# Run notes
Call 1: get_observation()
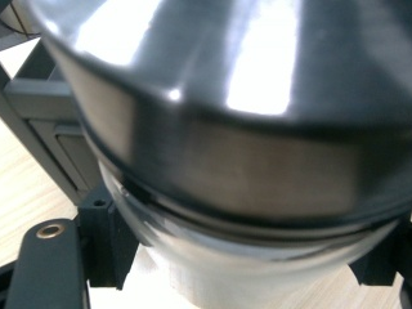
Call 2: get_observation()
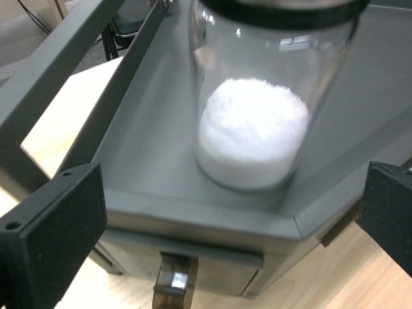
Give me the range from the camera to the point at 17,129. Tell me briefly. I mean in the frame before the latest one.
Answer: Roughly 17.0 centimetres.
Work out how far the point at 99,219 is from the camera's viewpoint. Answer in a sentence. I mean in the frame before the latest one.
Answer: The depth is 7.3 centimetres.
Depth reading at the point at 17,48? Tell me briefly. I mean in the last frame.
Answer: Estimated at 149.4 centimetres.
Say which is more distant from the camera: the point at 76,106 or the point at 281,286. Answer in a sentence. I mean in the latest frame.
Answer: My answer is the point at 76,106.
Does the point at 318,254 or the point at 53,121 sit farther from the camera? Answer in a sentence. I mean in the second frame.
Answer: The point at 53,121 is further away.
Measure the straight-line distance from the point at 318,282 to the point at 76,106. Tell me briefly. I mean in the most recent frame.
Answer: 31.4 centimetres
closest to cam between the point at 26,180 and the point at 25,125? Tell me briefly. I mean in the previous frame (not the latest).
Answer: Closer: the point at 25,125
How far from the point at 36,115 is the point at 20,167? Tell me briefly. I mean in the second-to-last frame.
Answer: Close to 14.6 centimetres.
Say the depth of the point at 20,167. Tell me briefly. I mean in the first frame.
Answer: Maybe 27.3 centimetres.
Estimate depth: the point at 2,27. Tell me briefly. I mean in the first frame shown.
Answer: Approximately 157.3 centimetres.
